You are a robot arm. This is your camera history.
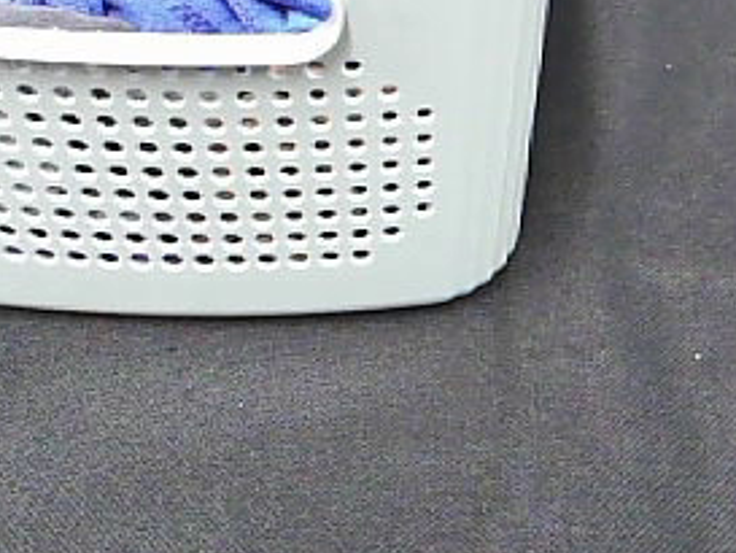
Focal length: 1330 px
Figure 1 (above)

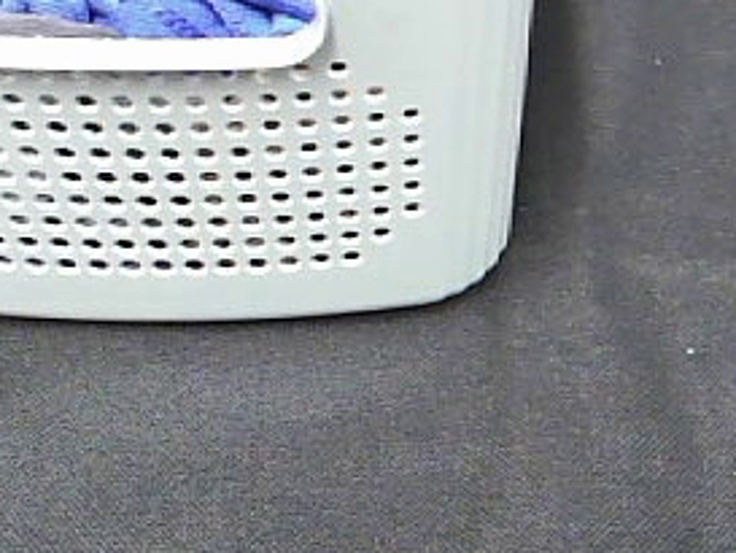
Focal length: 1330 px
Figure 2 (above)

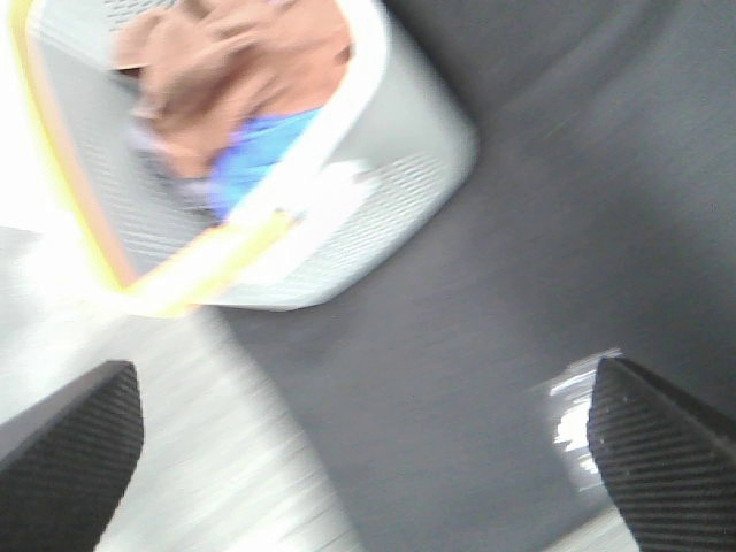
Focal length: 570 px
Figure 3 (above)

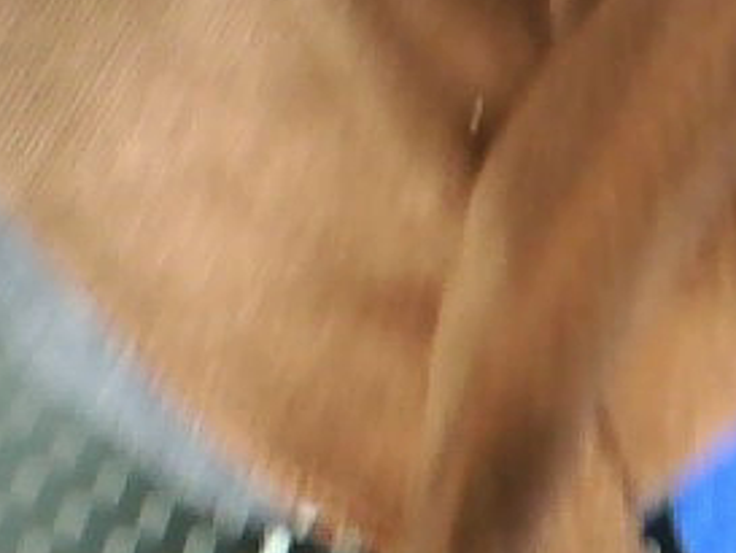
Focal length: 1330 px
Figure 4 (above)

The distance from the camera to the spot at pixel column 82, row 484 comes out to 24.5 centimetres.
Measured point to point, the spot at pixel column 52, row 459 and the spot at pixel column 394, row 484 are 8.6 centimetres apart.
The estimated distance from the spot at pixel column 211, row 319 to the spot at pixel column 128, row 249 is 1.6 centimetres.
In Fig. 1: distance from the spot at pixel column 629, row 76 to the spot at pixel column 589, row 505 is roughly 21.6 centimetres
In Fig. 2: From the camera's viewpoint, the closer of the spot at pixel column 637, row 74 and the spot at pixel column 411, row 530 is the spot at pixel column 411, row 530.
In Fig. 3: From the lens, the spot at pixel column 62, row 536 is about 9.2 centimetres away.
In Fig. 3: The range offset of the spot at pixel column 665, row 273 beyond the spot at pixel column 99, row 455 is 29.8 centimetres.
